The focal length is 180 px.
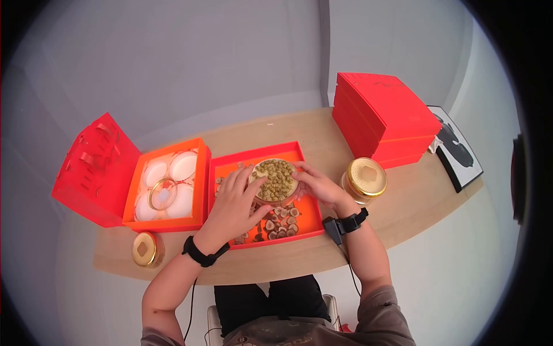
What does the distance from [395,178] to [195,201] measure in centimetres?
61.2

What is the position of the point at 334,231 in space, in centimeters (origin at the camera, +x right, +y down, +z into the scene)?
(18.0, 11.9, 36.4)

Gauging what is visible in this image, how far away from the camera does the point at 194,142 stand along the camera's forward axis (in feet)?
1.853

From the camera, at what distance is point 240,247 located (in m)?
0.418

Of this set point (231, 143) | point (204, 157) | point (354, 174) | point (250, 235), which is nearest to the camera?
point (354, 174)

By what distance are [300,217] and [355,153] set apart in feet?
0.936

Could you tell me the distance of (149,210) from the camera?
1.645ft

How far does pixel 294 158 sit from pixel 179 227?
0.412m

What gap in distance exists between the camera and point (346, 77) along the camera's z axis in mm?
443

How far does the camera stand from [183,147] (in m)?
0.585

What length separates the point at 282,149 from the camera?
0.559 metres

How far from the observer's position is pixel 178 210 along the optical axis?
48.9 centimetres

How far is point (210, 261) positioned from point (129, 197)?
1.339ft

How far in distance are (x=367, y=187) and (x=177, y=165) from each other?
601mm

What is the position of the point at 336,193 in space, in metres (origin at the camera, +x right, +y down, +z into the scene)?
(0.173, 0.029, 0.350)

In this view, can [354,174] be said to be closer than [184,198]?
Yes

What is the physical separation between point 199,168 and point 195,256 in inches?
10.99

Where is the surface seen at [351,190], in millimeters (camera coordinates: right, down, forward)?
(238, 28, 394)

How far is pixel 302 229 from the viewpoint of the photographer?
1.428 feet

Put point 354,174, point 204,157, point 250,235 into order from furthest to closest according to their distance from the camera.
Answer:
point 204,157 > point 250,235 > point 354,174

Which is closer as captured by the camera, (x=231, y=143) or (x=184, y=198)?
(x=184, y=198)

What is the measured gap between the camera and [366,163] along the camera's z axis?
1.339ft

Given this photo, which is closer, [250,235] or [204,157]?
[250,235]
